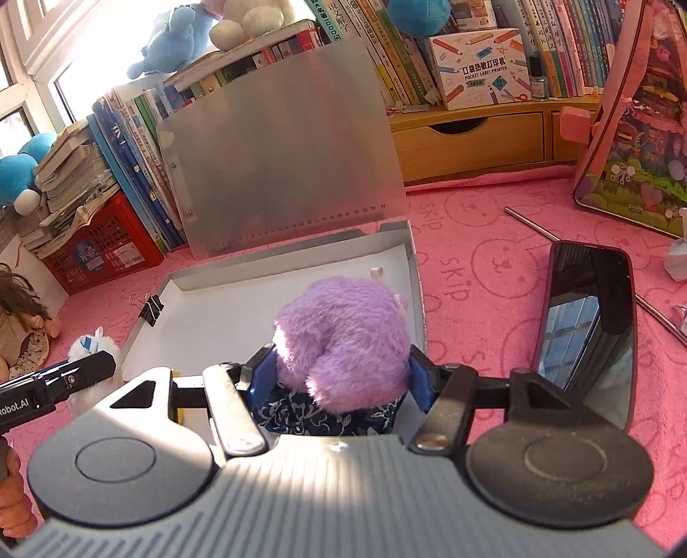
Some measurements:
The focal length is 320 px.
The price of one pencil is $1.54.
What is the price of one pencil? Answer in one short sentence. One pencil costs $1.54.
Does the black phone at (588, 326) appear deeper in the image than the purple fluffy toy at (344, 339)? Yes
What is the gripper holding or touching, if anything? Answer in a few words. A fluffy purple item
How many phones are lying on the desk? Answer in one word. One
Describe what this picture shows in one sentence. A gripper reaches over a desk with a pink patterned cover, where a white tray, a phone, books and soft toys can be seen.
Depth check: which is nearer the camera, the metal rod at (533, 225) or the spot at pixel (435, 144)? The metal rod at (533, 225)
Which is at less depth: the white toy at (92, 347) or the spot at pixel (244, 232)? The white toy at (92, 347)
